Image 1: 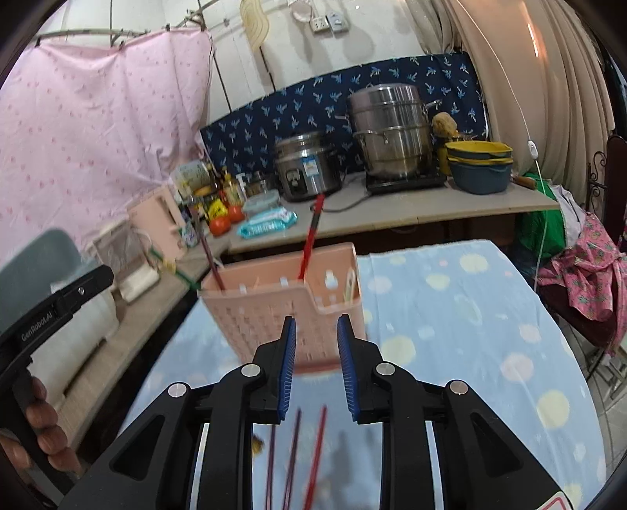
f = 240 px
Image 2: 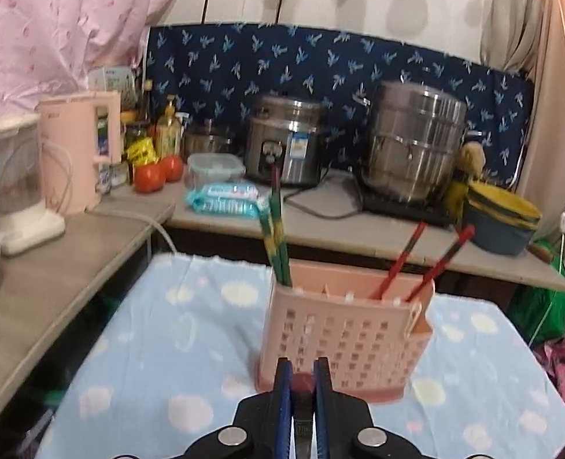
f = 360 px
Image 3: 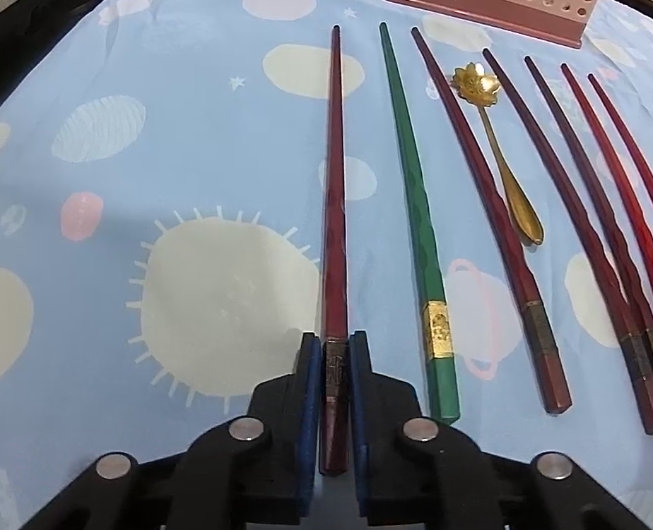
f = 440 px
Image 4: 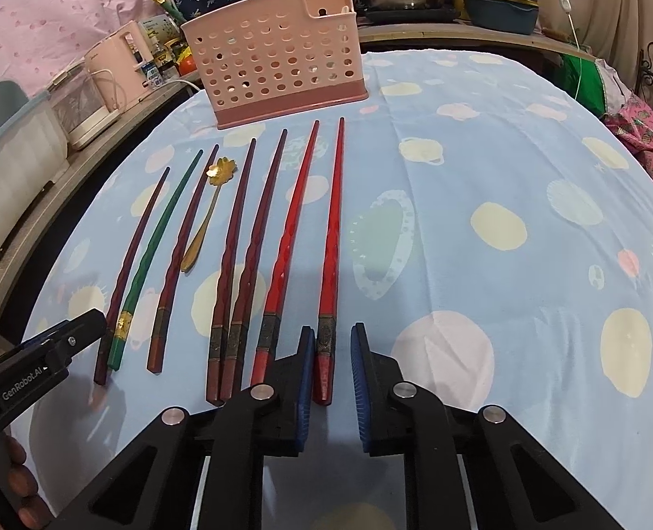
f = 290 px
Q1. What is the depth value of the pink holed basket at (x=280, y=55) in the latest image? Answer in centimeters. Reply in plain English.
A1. Around 24.5 cm.

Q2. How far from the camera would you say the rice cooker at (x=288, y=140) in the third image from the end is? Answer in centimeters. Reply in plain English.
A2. Looks like 96.9 cm.

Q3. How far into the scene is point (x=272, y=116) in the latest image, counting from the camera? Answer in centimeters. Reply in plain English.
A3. 29.6 cm or so.

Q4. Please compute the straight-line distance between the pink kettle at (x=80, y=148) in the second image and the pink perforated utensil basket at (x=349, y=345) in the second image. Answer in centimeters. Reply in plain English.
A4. Around 62.1 cm, point to point.

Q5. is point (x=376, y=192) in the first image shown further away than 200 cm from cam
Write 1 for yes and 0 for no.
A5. 0

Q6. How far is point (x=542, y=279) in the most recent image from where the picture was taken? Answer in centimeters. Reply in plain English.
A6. I'd say 11.6 cm.

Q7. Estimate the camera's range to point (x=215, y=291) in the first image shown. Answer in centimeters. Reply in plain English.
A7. That's 29.5 cm.

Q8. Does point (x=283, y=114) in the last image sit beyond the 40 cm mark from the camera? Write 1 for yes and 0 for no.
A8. 0

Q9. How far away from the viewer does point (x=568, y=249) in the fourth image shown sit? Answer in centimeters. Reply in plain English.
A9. Point (x=568, y=249) in the fourth image shown sits about 12.1 cm away.

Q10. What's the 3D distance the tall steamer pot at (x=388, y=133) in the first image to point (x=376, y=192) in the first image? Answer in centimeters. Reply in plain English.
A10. Approximately 20.8 cm.

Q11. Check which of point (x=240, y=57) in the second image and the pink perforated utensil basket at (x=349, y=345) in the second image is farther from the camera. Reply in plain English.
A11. Point (x=240, y=57) in the second image lies farther out.

